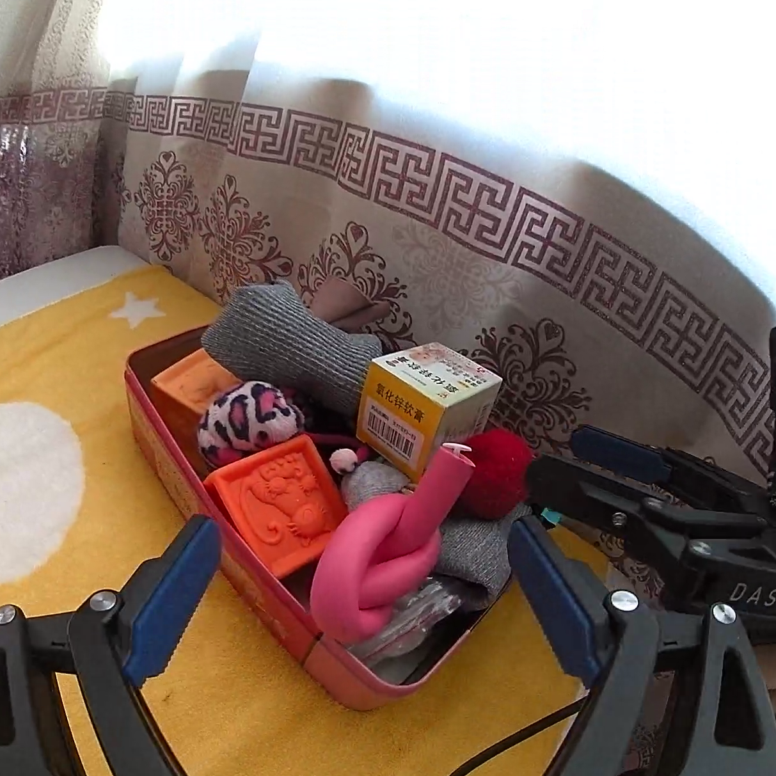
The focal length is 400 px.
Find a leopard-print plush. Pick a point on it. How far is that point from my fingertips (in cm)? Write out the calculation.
Where the fingertips would meet: pixel (363, 512), depth ≈ 13.1 cm
Leopard-print plush: pixel (245, 419), depth ≈ 17.0 cm
Forward = object depth - fingertip depth = 17.0 - 13.1 = 3.9 cm
Right of the fingertips ≈ -5.2 cm
Down from the fingertips ≈ -3.1 cm
Total distance = √(forward² + right² + down²) = √(3.9² + (-5.2)² + (-3.1)²) = 7.2 cm
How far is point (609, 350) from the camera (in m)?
0.214
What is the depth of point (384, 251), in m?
0.259
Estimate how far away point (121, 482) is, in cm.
21.1
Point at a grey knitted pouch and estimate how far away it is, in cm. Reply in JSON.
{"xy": [288, 337], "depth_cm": 18.6}
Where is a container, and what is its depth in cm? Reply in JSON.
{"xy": [178, 471], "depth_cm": 18.1}
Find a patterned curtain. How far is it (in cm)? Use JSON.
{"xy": [485, 228], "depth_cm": 20.3}
